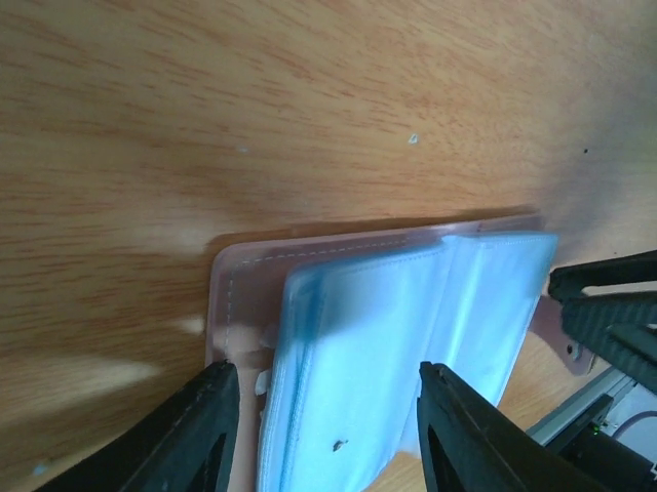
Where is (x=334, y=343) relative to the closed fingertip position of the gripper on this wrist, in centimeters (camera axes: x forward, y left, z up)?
(0.8, -0.2, 0.8)

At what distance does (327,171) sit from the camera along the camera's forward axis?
0.320ft

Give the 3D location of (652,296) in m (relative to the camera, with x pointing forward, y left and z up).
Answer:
(0.147, -0.120, -0.020)

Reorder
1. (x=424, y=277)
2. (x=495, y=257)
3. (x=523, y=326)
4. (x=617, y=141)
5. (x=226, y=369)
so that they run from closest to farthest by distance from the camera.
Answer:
(x=226, y=369), (x=424, y=277), (x=495, y=257), (x=523, y=326), (x=617, y=141)

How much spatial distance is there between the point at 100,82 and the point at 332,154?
0.05 meters

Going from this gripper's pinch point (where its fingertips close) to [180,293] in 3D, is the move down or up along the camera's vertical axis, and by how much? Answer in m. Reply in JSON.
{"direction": "up", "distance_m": 0.023}

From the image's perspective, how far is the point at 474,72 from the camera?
0.12 meters

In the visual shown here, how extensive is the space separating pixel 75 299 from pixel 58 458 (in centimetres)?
3.6

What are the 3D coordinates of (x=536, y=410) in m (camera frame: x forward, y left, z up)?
(0.313, -0.166, -0.132)

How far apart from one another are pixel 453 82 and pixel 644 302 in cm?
11.0

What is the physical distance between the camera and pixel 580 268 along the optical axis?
7.37 inches

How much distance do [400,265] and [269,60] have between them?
6.3 centimetres

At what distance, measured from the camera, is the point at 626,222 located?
0.914ft

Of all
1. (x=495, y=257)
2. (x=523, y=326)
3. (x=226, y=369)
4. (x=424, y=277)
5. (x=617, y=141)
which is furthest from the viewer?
(x=617, y=141)

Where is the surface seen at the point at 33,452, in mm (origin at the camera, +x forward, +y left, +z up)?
(77, 56, -41)

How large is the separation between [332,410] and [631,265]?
6.07 inches

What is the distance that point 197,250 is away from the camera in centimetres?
8.4

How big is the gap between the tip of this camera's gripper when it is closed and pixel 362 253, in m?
0.04

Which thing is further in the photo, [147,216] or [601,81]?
[601,81]

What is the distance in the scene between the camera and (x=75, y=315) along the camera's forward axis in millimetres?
73

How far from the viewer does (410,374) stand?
0.14m

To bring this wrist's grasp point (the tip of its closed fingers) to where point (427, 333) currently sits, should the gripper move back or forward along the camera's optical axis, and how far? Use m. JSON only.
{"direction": "forward", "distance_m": 0.041}

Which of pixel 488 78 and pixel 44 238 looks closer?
pixel 44 238

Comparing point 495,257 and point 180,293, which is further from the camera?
point 495,257

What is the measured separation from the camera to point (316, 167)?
95 millimetres

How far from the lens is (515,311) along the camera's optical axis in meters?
0.17

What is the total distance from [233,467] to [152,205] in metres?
0.07
